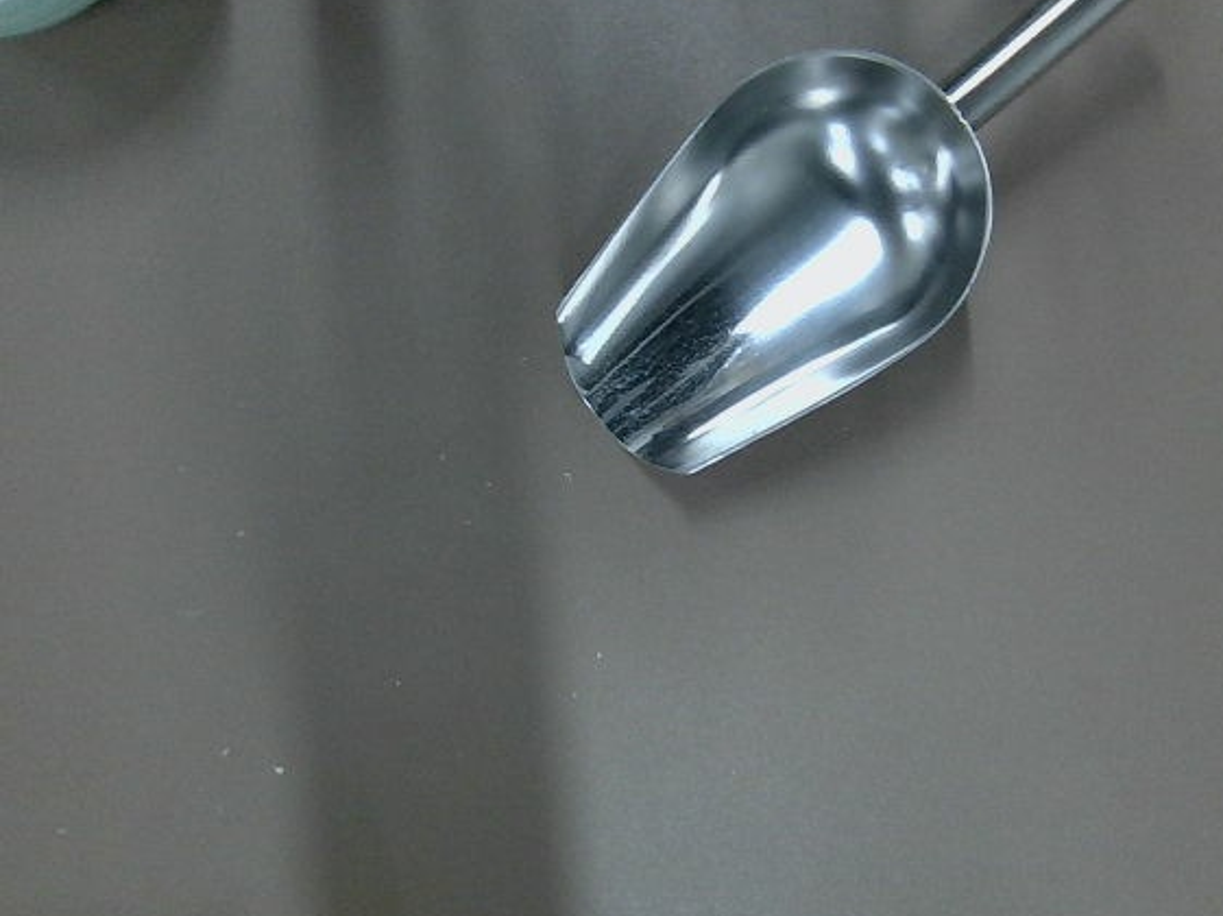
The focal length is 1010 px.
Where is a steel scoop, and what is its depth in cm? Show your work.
Position in the image: (775, 256)
Endpoints: (767, 68), (975, 277)
Apparent span = sqrt((975 - 767)^2 + (277 - 68)^2) = 295 px
Physical span: about 9.1 cm
Depth = focal length * physical span / apparent span = 1010 * 9.1 / 295 = 31.2 cm
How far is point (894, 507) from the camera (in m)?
0.350
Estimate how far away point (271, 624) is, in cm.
35.1
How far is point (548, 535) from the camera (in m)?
0.351
